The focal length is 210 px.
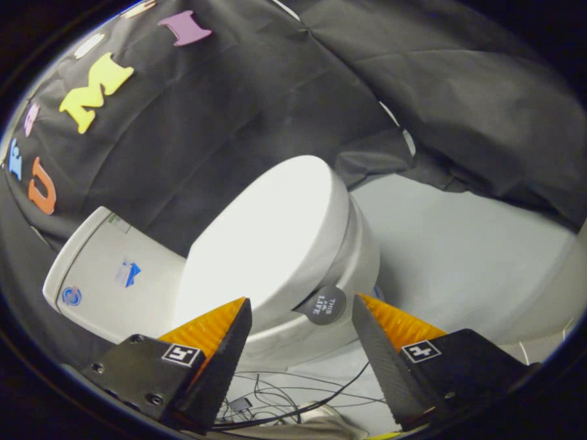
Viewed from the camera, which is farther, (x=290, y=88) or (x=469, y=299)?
(x=290, y=88)

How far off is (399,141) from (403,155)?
0.072 m

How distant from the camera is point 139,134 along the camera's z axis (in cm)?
62.4

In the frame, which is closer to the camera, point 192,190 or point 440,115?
point 440,115

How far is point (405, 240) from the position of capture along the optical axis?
22.22 inches

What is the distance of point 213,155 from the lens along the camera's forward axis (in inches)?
32.12

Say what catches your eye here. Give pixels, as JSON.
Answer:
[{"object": "white ceramic bowl", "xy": [359, 253]}, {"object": "white rectangular cistern", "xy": [108, 273]}]

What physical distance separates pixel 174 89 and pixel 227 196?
2.061ft

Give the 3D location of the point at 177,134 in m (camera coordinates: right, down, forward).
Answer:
(-0.483, -0.402, 0.703)

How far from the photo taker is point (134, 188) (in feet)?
2.487

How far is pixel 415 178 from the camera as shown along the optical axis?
27.37 inches

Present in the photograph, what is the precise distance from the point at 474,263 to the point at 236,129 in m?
0.981

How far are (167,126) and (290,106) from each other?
0.524 m

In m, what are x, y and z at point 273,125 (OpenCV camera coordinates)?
(-0.088, -0.460, 0.812)

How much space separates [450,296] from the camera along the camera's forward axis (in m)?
0.363

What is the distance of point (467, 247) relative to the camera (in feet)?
1.333

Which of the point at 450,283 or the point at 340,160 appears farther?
the point at 340,160

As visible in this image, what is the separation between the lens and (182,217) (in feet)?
3.058
